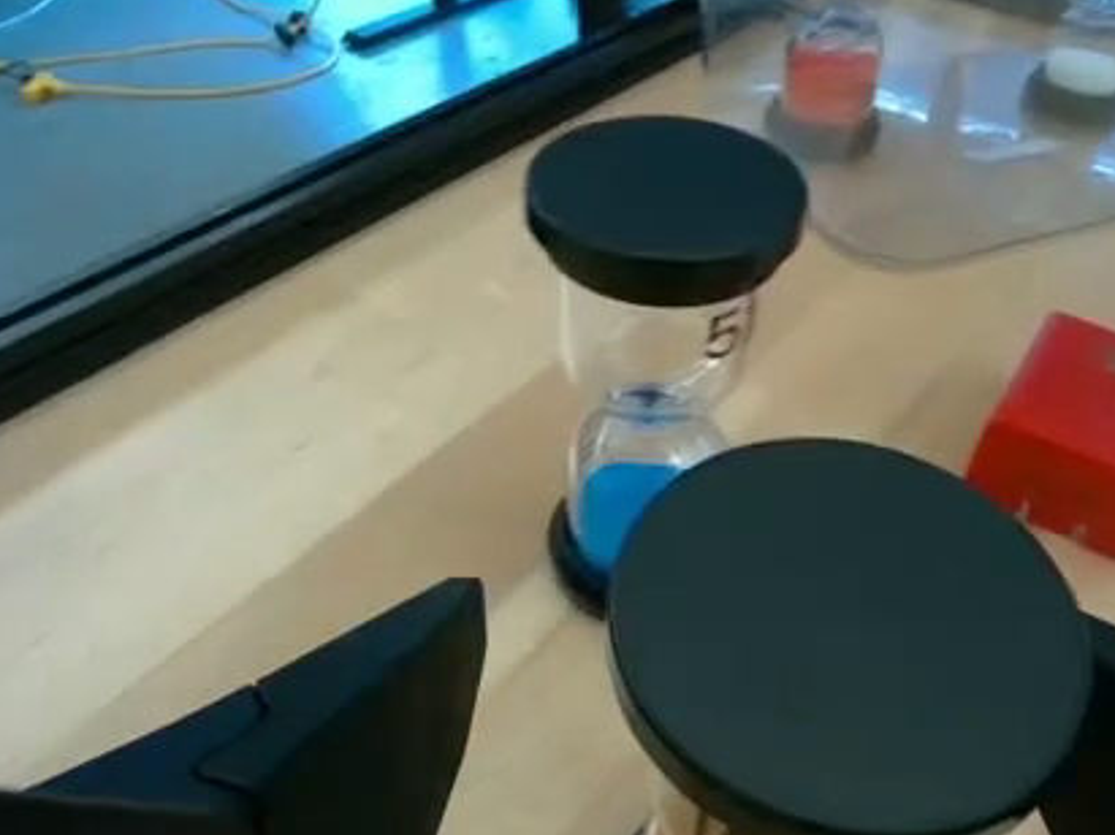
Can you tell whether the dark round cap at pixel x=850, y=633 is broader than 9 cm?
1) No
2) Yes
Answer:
1) No
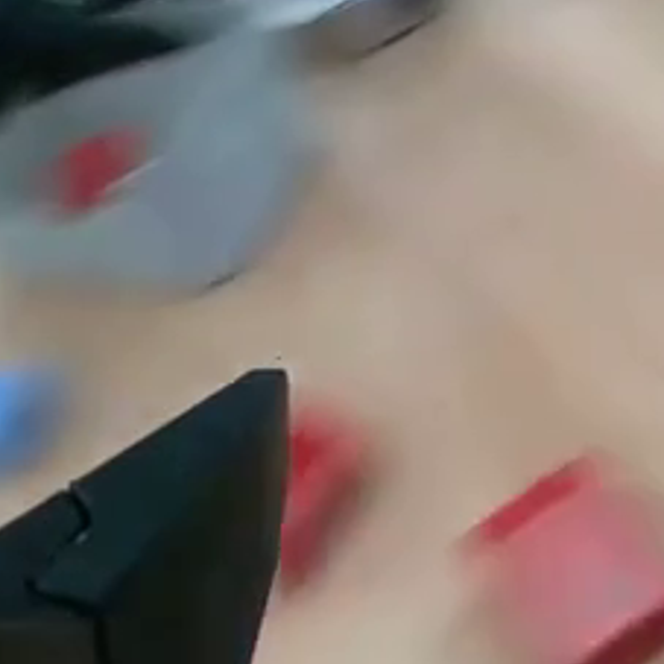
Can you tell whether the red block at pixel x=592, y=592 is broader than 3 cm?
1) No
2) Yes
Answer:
2) Yes
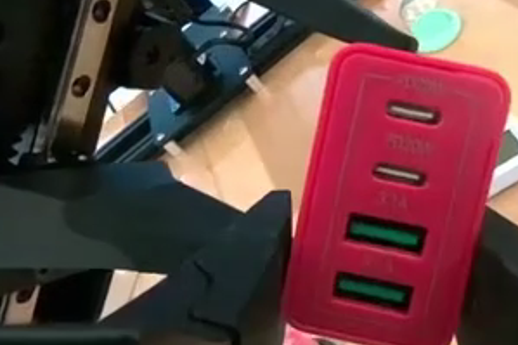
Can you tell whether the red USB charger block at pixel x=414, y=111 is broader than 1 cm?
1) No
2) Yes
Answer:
2) Yes
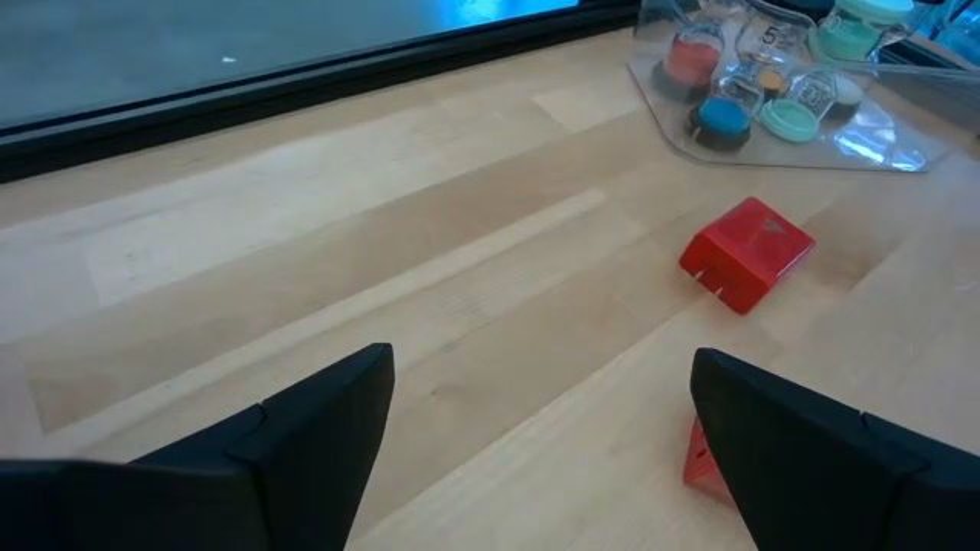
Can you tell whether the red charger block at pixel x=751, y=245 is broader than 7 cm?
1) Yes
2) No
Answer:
2) No
